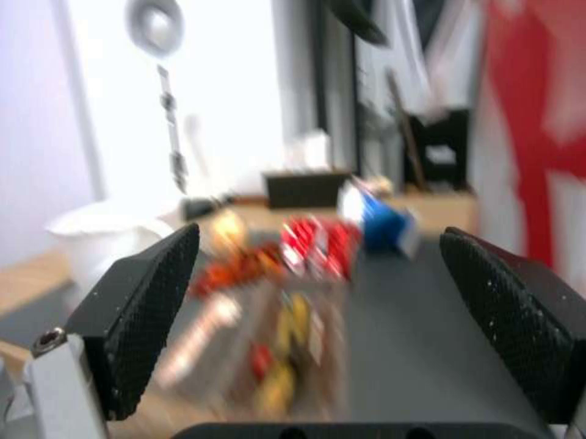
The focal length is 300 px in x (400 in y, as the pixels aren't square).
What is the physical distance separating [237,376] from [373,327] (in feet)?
0.500

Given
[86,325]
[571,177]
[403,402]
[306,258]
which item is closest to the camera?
[86,325]

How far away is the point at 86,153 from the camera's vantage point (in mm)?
1203

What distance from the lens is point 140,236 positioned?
1.471 feet

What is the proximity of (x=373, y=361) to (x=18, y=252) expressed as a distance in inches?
50.61

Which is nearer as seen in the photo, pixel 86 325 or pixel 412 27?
pixel 86 325

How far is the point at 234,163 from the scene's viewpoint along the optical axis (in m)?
0.925

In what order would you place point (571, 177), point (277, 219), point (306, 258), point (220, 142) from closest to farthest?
point (571, 177) < point (306, 258) < point (277, 219) < point (220, 142)

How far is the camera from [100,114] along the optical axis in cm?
122.7

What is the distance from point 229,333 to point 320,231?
0.656 feet

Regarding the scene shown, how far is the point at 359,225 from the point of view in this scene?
1.496ft

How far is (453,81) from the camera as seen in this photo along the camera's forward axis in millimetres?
2324

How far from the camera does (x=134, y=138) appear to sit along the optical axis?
117.2cm

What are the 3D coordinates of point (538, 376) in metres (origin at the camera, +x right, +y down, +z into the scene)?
(0.064, 0.030, 0.075)

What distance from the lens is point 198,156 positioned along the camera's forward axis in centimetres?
104.8

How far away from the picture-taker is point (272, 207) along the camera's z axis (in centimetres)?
81.9

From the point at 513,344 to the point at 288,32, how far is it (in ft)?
3.067

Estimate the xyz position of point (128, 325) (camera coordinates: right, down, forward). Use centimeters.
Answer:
(-4.1, 2.0, 7.4)

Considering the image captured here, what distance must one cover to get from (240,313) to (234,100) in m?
0.716

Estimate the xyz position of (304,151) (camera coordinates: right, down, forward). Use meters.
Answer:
(0.033, -0.137, 0.786)

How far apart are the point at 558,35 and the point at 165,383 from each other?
35.2cm

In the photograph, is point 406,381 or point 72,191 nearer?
point 406,381

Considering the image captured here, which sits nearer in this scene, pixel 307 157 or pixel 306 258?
pixel 306 258
